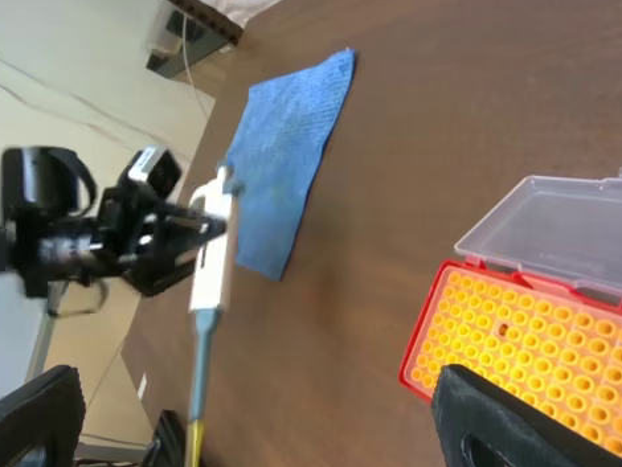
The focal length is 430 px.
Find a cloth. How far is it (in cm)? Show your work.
Position in the image: (290, 115)
Edge pixels: (237, 262), (306, 69)
Apparent span = √((306 − 237)² + (262 − 69)²) = 205 px
Physical span ≈ 30.3 cm
Depth = focal length × physical span / apparent span = 430 × 30.3 / 205 = 63.6 cm
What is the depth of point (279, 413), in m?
0.450
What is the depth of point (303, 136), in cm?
58.8
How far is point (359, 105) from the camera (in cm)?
50.6
